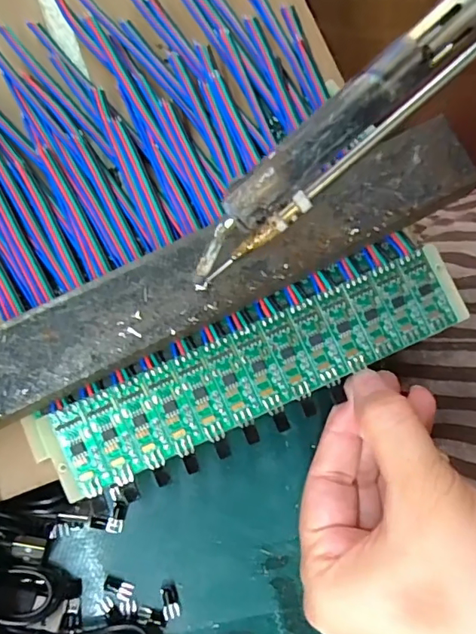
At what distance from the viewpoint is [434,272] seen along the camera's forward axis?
8.10 inches

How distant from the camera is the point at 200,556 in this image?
0.205 metres

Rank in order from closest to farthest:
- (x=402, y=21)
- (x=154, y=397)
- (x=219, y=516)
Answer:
(x=154, y=397)
(x=219, y=516)
(x=402, y=21)

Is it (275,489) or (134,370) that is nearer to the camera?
(134,370)

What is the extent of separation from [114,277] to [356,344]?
0.094 meters

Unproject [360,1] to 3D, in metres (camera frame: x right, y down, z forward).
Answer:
(0.127, -0.326, 0.561)

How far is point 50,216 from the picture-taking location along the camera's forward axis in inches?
7.82

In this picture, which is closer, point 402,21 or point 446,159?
point 446,159

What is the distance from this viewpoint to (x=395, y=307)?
0.201 meters

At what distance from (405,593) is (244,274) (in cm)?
11.3

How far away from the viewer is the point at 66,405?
0.184 m

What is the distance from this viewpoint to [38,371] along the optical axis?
170 millimetres

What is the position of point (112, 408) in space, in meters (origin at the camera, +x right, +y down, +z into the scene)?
(-0.046, 0.034, 0.184)

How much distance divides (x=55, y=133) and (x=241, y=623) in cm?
20.9

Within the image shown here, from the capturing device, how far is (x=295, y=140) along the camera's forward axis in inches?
5.88

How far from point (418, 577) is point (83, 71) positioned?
231mm

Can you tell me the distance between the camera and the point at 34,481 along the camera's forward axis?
18.2 centimetres

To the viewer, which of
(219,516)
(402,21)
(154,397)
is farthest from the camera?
(402,21)

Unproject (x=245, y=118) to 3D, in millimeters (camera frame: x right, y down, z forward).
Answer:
(3, -80, 215)

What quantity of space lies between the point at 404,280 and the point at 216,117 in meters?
0.099

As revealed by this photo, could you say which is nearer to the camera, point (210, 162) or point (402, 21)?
point (210, 162)

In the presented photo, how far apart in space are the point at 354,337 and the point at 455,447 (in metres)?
0.112

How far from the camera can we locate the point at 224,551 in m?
0.206
